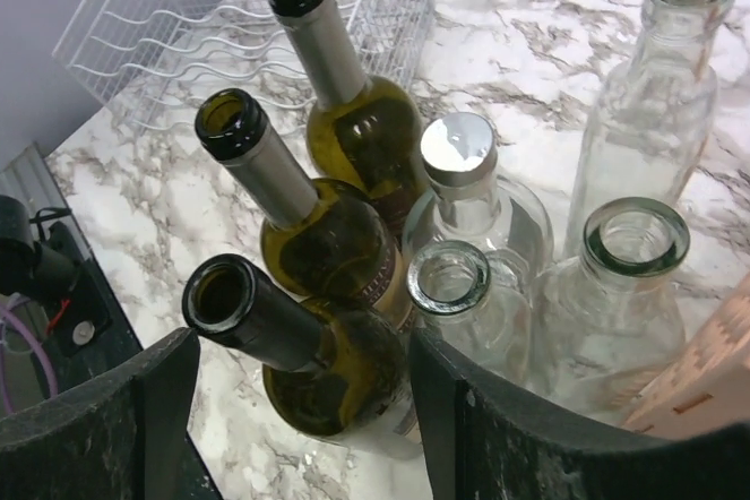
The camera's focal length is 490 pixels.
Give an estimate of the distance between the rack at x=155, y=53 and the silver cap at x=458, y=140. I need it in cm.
My estimate is 66.7 centimeters.
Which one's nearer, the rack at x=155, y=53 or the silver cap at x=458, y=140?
That would be the silver cap.
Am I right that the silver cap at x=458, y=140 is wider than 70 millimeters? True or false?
False
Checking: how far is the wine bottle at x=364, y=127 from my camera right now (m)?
The wine bottle at x=364, y=127 sits about 0.277 meters away.
